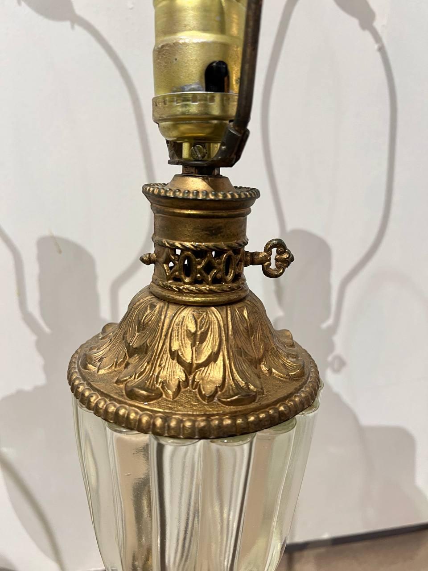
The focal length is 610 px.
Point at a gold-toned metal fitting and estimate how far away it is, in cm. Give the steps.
Position in the image: (196, 328)
Opposite edges: (183, 437), (217, 177)
Apparent span = sqrt((217 - 183)^2 + (437 - 177)^2) = 262 px
Physical span ≈ 10.3 cm
Distance from the camera = focal length * physical span / apparent span = 610 * 10.3 / 262 = 24.0 cm
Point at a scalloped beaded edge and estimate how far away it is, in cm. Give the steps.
Position in the image: (191, 422)
Opposite edges: (76, 398), (310, 405)
Apparent span = sqrt((310 - 76)^2 + (405 - 398)^2) = 234 px
Physical span ≈ 8.8 cm
Distance from the camera = focal length * physical span / apparent span = 610 * 8.8 / 234 = 22.9 cm
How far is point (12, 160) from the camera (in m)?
0.317
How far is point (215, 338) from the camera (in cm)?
23.6
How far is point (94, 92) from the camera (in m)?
0.315
